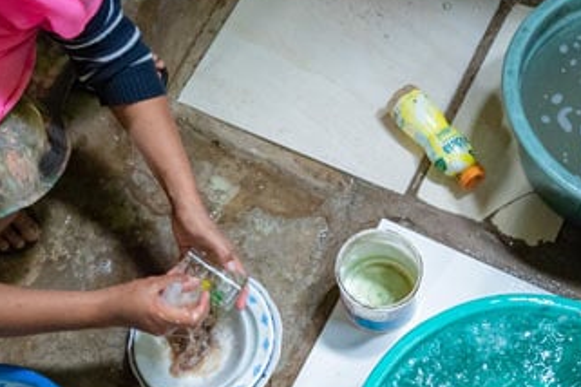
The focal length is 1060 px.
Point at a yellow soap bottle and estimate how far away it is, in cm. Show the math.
Position in the image: (435, 136)
Opposite edges: (395, 93), (476, 185)
Span in the image = √((476 - 395)² + (185 - 93)²) = 123 px
Actual span ≈ 17.8 cm
Depth = focal length × actual span / span in the image = 1060 × 17.8 / 123 = 153.4 cm
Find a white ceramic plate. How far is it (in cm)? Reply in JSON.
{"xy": [236, 378], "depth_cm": 143.1}
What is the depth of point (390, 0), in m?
1.701
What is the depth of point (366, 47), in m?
1.671
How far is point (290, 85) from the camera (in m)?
1.659
